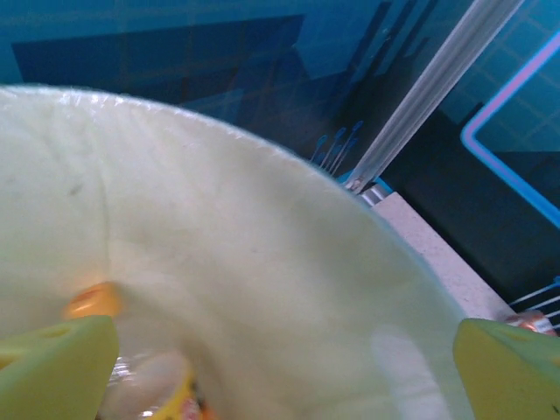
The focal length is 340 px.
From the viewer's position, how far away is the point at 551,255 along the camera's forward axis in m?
0.478

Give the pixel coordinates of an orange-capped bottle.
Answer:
[92, 300]

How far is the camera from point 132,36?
16.5cm

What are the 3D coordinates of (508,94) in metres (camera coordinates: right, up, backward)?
(0.298, 0.150, -0.439)

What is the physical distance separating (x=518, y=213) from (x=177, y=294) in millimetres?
494

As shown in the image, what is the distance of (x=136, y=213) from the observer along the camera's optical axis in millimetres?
171

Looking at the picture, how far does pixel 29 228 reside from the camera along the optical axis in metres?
0.159

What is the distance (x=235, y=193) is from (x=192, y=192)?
0.022 metres

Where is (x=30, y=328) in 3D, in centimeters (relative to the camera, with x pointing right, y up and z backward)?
(-14.7, -7.0, -19.9)

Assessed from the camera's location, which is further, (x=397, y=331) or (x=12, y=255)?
(x=12, y=255)

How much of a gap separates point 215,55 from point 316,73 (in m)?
0.118

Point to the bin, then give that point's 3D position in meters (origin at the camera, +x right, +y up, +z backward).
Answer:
[220,246], at (-0.032, -0.020, -0.183)

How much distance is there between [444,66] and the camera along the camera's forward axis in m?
0.455

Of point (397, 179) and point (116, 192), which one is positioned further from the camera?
point (397, 179)

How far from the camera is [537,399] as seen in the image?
0.211 ft

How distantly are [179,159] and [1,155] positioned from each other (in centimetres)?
6.4

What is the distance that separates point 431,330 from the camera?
0.126m

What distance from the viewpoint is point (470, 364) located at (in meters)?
0.086

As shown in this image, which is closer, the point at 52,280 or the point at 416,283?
the point at 416,283
